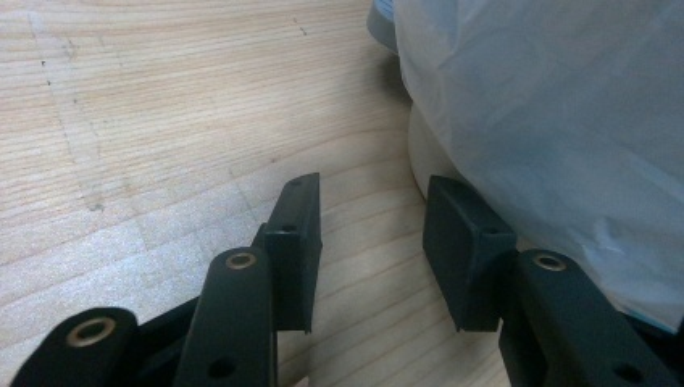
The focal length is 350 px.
Straight-line distance, the point at (15, 144) to the pale plastic bag at (557, 104)? Reply in plain English.
Answer:
About 15.0 centimetres apart.
If I'm looking through this camera, how far away is the point at (350, 54)? Reply in plain English.
Answer:
Somewhere near 15.6 centimetres.
Who's closer to the camera, the pale plastic bag at (557, 104) or the point at (363, 313)? Reply in plain English.
Answer:
The pale plastic bag at (557, 104) is closer to the camera.
Where along the depth axis is the point at (273, 102), counting from the camera? Reply in plain English.
Answer:
It's roughly 13.5 centimetres from the lens.
